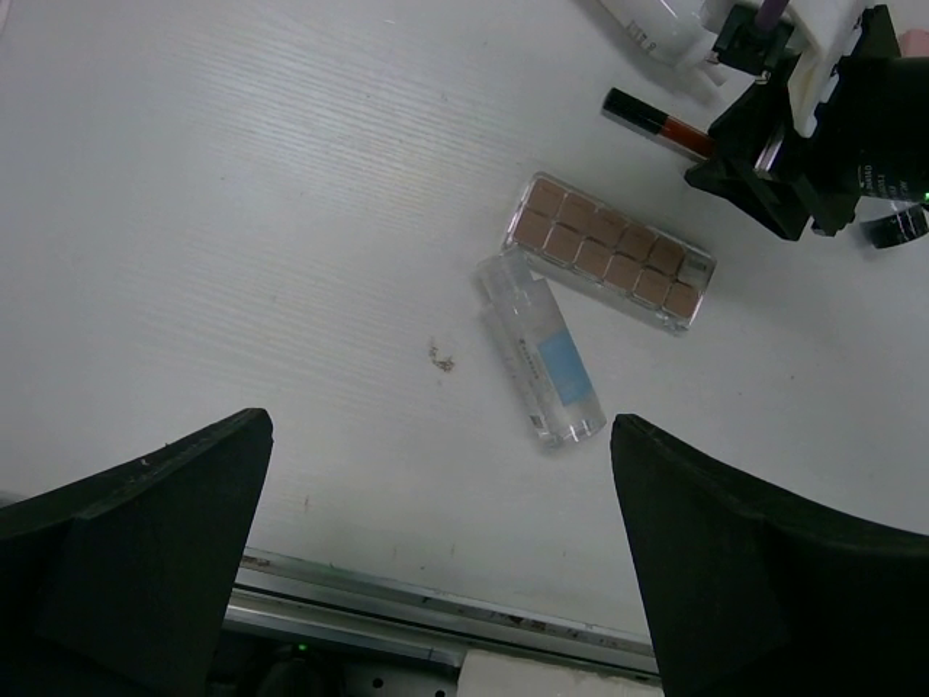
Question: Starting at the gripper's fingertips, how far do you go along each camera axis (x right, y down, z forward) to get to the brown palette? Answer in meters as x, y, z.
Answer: [0.108, -0.076, 0.195]

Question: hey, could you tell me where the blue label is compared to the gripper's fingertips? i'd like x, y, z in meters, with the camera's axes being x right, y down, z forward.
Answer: [0.061, -0.020, 0.165]

